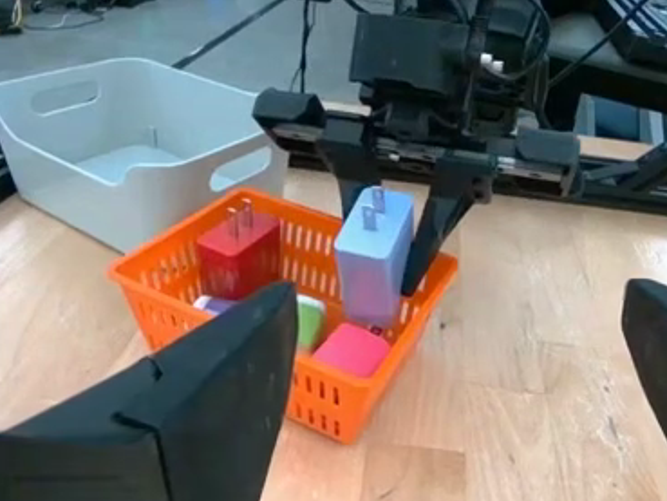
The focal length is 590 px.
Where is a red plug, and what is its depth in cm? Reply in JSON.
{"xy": [237, 246], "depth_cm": 32.2}
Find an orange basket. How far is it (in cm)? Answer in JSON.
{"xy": [333, 398], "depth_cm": 26.4}
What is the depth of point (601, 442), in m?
0.299
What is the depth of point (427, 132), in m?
0.317
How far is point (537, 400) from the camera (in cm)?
31.9
